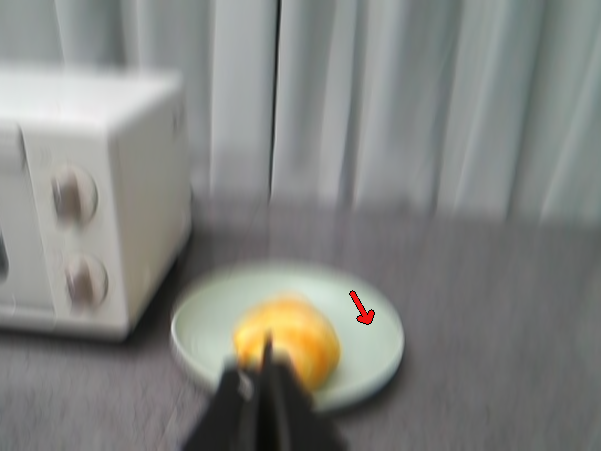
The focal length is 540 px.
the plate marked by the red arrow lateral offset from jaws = right: 10.3 cm
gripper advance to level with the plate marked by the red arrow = 34.5 cm
